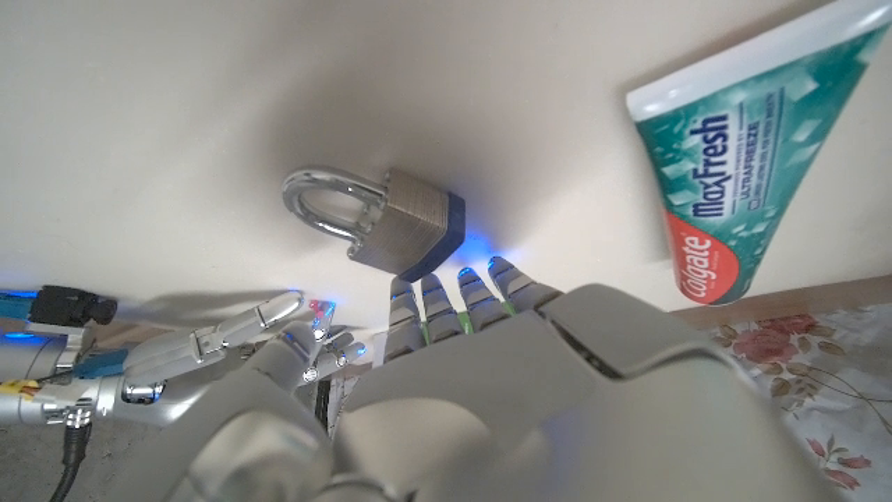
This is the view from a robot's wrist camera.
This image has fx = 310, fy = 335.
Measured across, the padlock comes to 0.040 m.
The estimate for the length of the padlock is 0.071 m.
